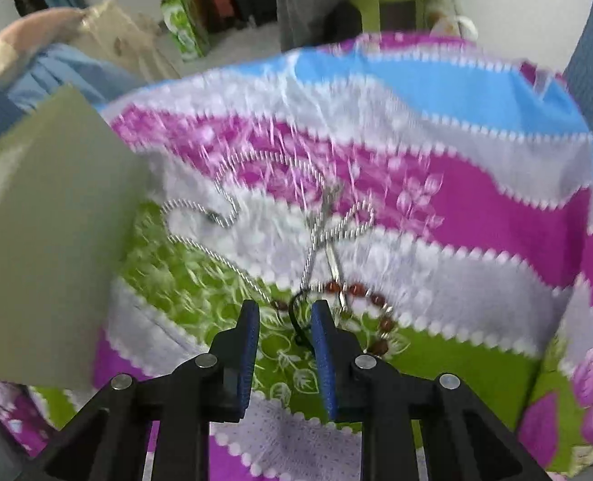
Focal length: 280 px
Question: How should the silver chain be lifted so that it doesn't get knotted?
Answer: Slowly, by one end

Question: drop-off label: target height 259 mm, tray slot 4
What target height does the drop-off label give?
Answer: 259 mm

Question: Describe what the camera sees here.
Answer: A silver-coloured chain and a loop of reddish-brown beads lie on a striped cloth with leaf and flower patterns. A dark two-fingered gripper reaches in from the bottom edge, and a plain greenish-grey panel stands at the left. Other items, including something in green packaging, are blurry in the background.

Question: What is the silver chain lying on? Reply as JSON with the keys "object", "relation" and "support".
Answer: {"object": "silver chain", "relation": "on", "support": "striped cloth"}

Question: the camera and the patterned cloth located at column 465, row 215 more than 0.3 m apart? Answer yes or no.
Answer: no

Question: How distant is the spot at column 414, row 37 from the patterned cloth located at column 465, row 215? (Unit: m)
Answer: ~0.212 m

